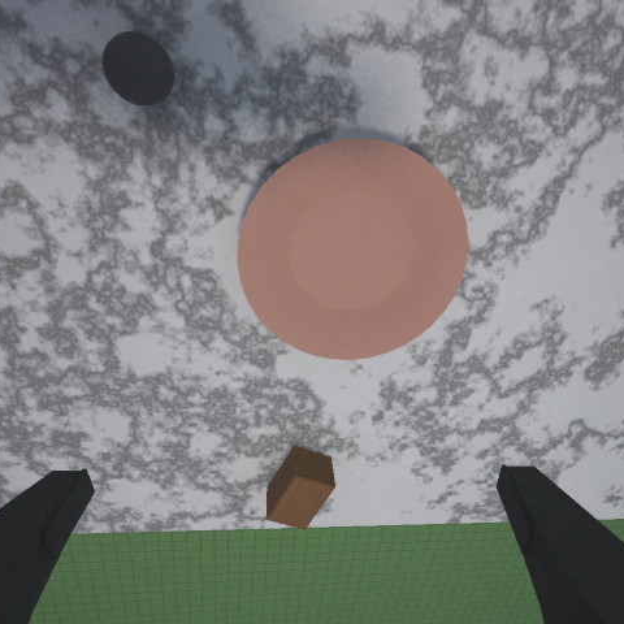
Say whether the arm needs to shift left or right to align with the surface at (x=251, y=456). Left
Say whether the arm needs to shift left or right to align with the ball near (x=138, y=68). Left
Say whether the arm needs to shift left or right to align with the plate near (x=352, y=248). Right
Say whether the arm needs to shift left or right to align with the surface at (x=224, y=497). Left
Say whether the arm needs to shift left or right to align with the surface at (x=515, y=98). Right
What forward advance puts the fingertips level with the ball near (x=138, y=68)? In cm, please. 21 cm
